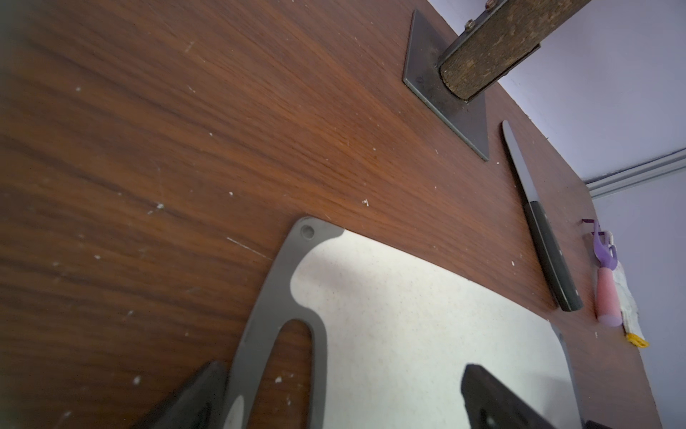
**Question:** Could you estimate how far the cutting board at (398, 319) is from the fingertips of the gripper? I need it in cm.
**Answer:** about 6.6 cm

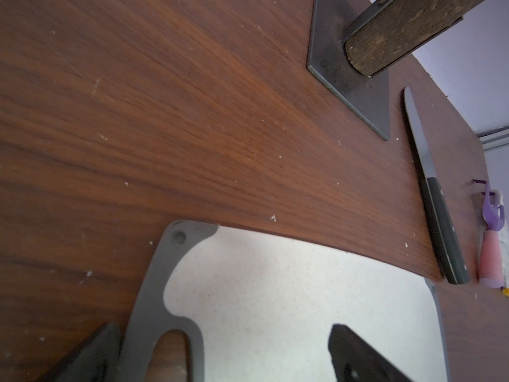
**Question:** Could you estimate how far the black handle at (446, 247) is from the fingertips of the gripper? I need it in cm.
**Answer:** about 32.9 cm

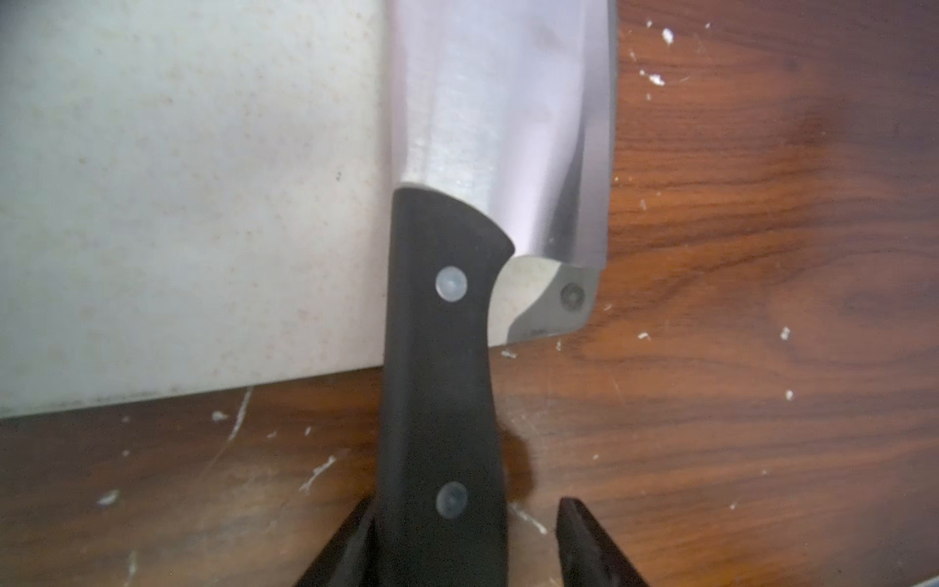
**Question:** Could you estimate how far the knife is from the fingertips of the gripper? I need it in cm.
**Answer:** about 11.3 cm

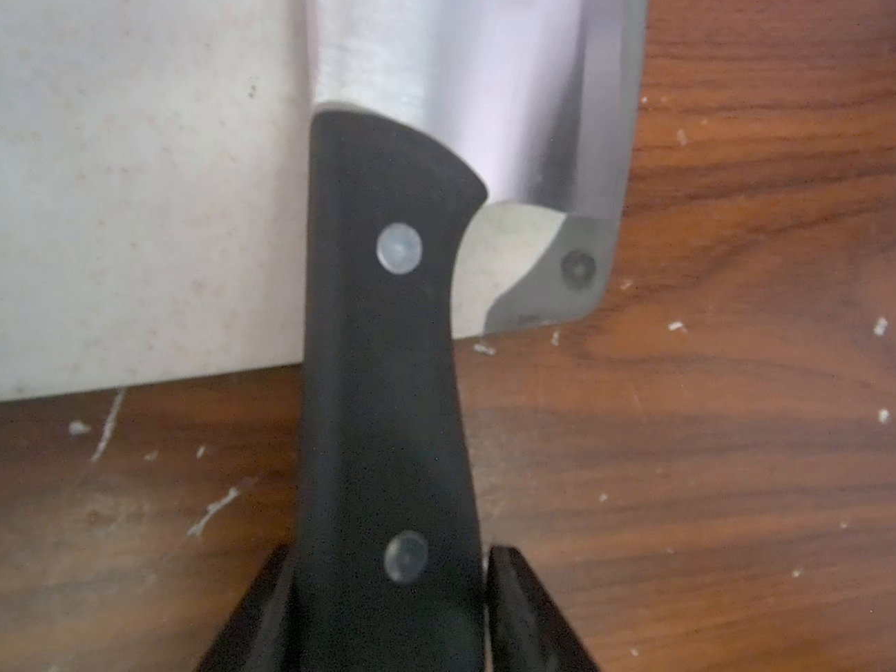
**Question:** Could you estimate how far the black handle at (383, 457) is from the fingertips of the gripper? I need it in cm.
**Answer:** about 2.8 cm

